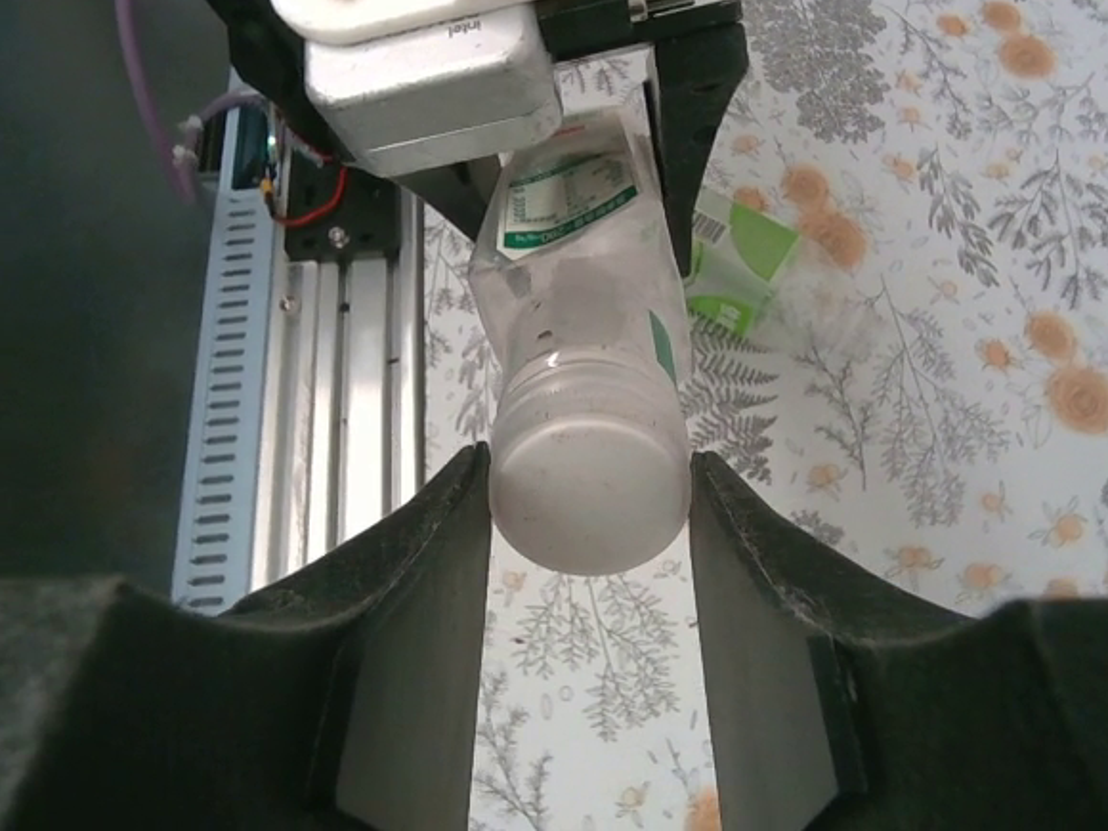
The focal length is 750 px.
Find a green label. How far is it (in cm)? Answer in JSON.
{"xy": [740, 266], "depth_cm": 40.1}
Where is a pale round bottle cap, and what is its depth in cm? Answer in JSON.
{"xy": [585, 486], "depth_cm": 13.8}
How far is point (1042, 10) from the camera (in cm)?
55.0
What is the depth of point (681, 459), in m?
0.14
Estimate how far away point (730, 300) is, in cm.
41.3
